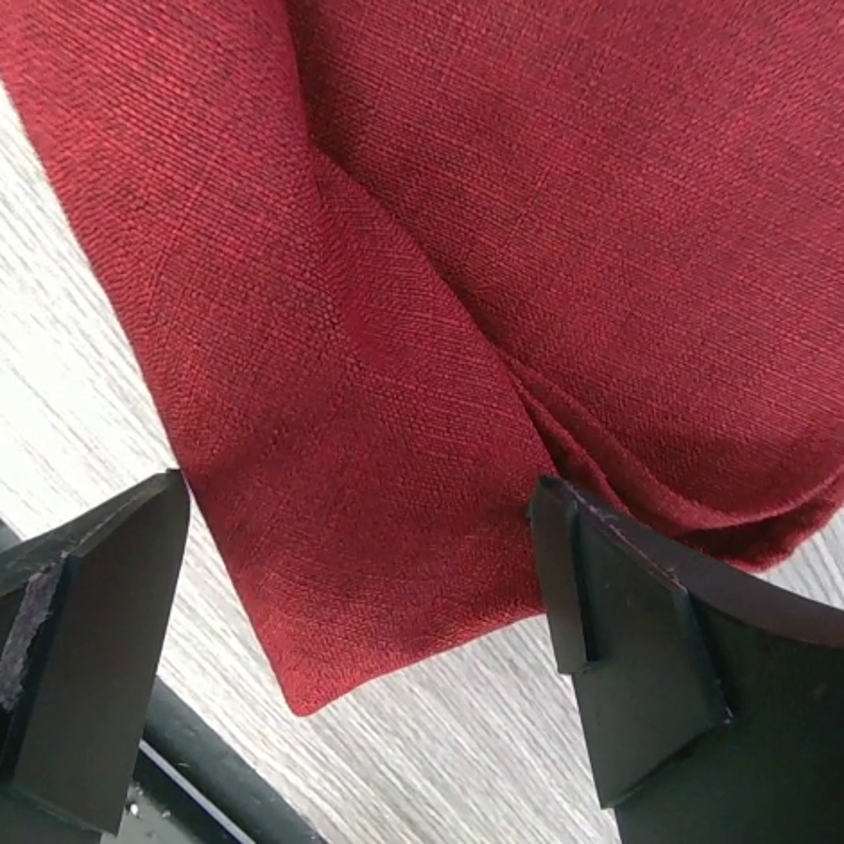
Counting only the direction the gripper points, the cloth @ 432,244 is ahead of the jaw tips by 3.7 cm.
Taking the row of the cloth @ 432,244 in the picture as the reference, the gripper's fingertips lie below it.
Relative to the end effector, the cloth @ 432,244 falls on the right.
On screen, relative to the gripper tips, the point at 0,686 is lower.
